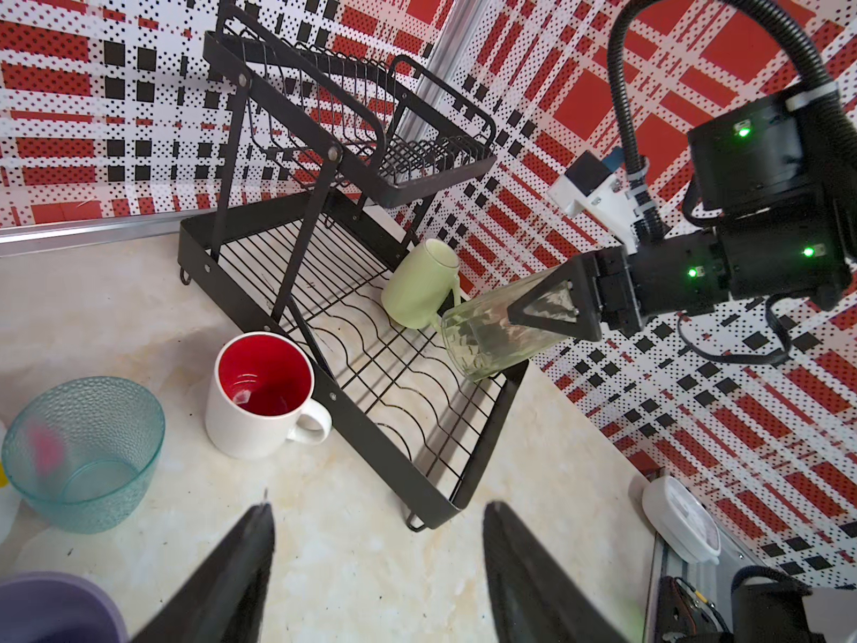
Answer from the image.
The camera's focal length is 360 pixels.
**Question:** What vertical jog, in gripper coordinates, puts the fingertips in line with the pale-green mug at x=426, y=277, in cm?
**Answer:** down by 8.4

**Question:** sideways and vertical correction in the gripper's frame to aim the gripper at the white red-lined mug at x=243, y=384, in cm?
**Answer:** left by 13.3; down by 13.2

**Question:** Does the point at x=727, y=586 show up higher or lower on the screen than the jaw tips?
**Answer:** Lower

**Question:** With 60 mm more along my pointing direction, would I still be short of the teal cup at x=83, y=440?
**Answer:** Yes

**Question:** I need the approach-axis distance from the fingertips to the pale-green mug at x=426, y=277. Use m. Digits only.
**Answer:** 0.390

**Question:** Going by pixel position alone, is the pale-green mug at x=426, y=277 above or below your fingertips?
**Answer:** Above

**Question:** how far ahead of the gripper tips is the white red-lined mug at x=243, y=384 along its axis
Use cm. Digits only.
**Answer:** 23.3

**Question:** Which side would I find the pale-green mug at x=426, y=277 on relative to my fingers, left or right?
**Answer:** right

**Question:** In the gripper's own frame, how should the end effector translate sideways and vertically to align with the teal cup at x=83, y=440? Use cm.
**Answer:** left by 21.6; down by 10.7

